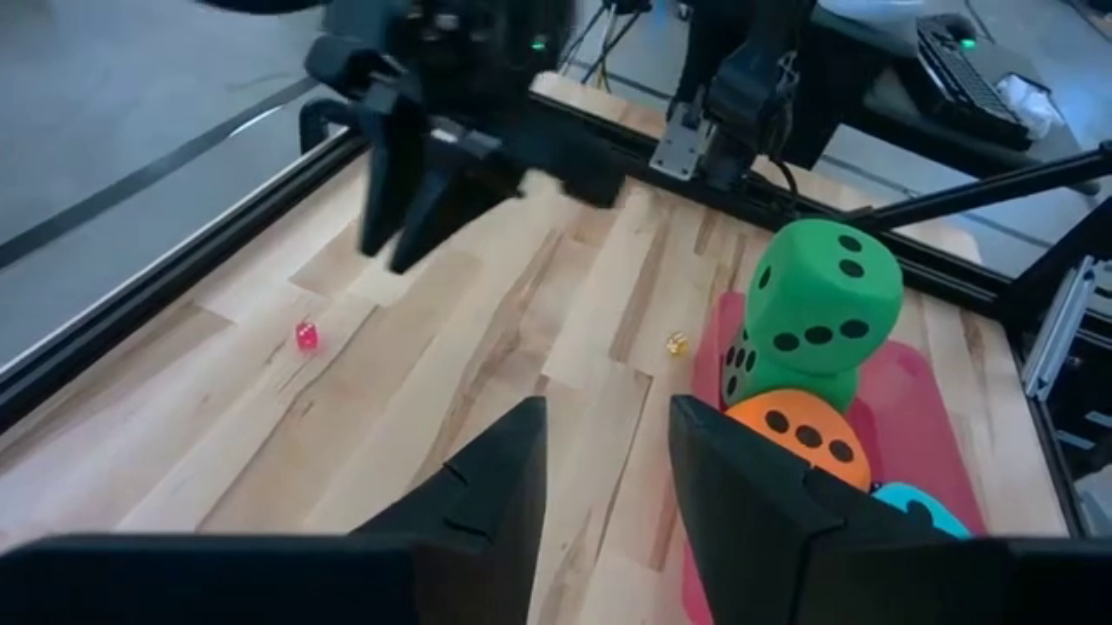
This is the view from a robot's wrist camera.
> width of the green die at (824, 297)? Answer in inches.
4
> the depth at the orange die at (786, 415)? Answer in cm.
37
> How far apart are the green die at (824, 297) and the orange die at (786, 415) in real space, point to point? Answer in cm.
8
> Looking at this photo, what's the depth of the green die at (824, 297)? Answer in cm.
34
